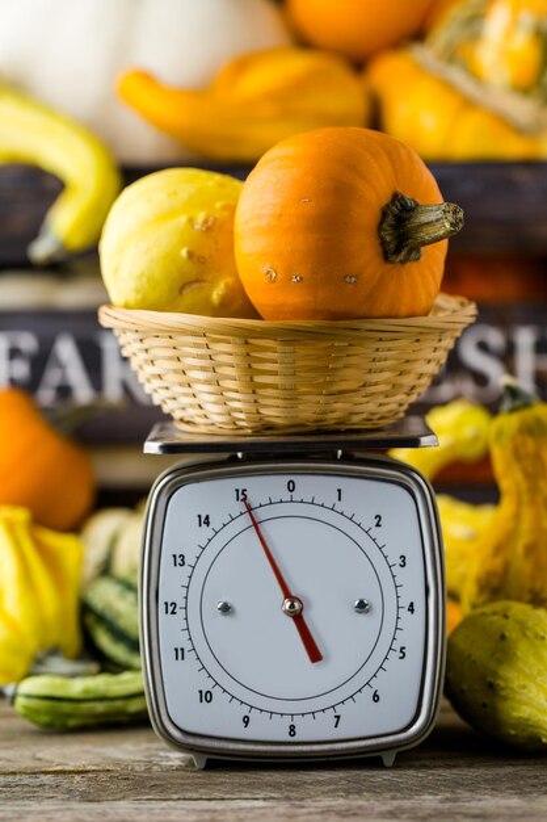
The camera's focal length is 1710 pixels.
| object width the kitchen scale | 164 mm |
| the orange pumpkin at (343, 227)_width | 117 mm |
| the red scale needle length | 96 mm |
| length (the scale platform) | 155 mm |
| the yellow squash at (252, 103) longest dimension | 191 mm |
